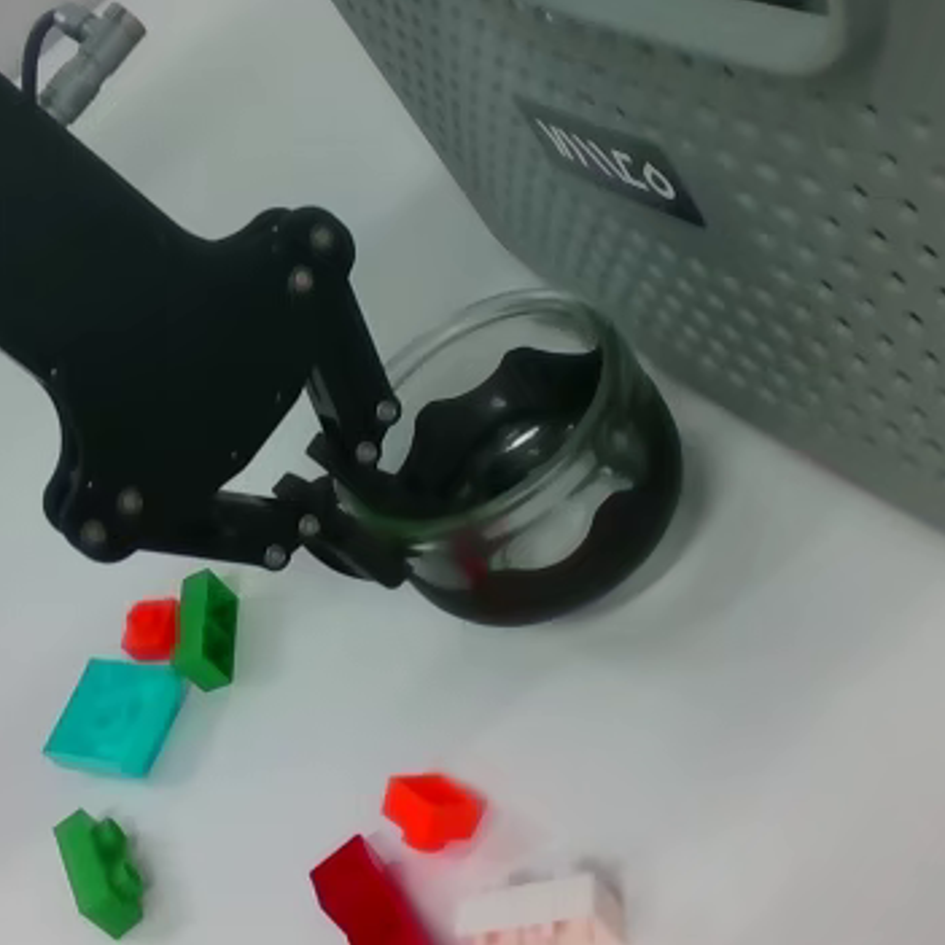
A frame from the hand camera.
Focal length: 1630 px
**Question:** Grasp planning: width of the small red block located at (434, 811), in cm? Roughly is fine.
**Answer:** ~2 cm.

